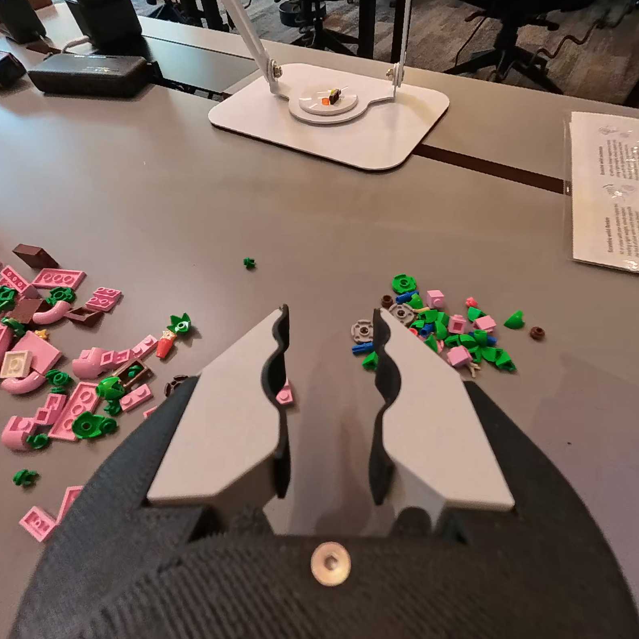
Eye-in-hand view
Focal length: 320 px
What distance separates the surface at (112, 23) from the camera?
Answer:
Approx. 50.0 centimeters
distance the surface at (480, 121) and the surface at (112, 23)
Answer:
Approx. 53.0 centimeters
whats closer to the camera the surface at (240, 79) or the surface at (386, 270)
Answer:
The surface at (386, 270)
nearer the camera? the surface at (636, 8) or the surface at (204, 167)
Answer:
The surface at (204, 167)
Which is the more faraway one, the surface at (543, 281) or the surface at (480, 121)?
Answer:
The surface at (480, 121)
what is distance between the surface at (636, 8) and the surface at (543, 281)
Answer:
Approx. 394.3 centimeters
